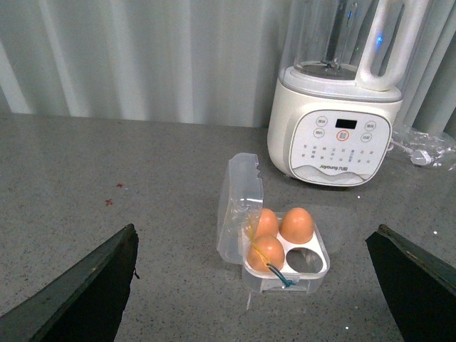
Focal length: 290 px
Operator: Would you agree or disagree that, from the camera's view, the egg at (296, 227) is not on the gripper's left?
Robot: agree
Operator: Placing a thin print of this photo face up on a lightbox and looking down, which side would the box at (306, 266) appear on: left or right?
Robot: right
